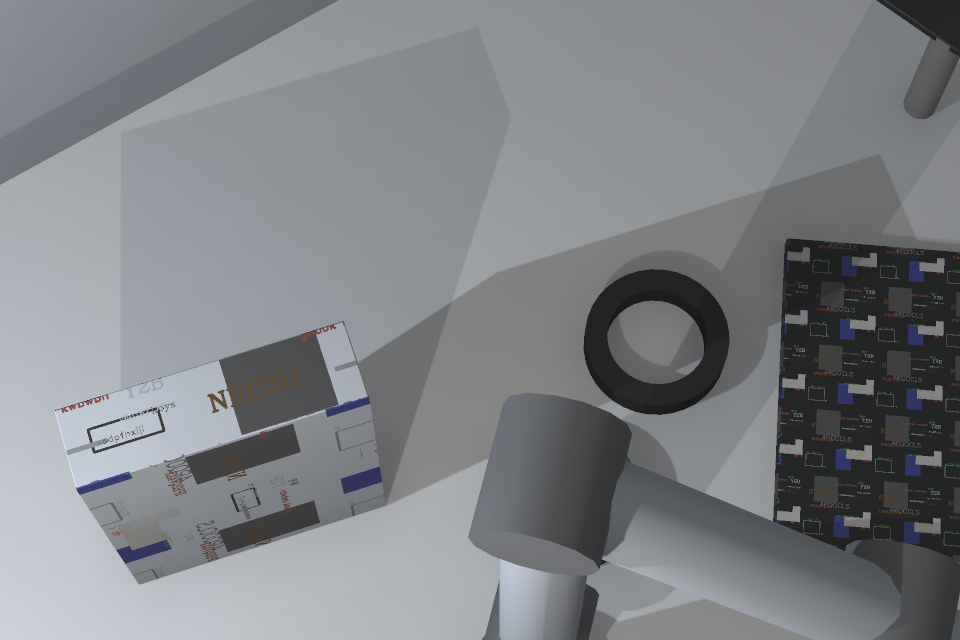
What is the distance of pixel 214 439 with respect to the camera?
1350 millimetres

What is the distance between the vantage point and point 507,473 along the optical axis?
104.3 cm

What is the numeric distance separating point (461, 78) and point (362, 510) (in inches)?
14.52

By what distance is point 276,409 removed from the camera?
1.357 meters

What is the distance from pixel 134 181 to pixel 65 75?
127 millimetres

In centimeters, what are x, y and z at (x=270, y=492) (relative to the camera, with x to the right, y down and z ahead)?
(-14.5, 11.9, 148.1)

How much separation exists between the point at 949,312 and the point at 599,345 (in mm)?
272

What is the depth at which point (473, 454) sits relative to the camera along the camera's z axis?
1624 millimetres

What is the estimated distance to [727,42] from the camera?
174.3cm

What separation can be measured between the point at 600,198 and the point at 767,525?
61.0 centimetres

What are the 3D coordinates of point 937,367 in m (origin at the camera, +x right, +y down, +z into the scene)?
(0.348, 0.036, 1.634)

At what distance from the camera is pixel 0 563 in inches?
62.80

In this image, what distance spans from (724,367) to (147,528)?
466 mm

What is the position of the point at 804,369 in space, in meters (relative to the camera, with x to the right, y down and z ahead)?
(0.247, 0.038, 1.633)

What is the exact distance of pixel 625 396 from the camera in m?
1.615

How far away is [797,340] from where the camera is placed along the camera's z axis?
1641mm

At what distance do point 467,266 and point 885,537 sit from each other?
14.99 inches

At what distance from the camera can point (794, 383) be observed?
1.629 m
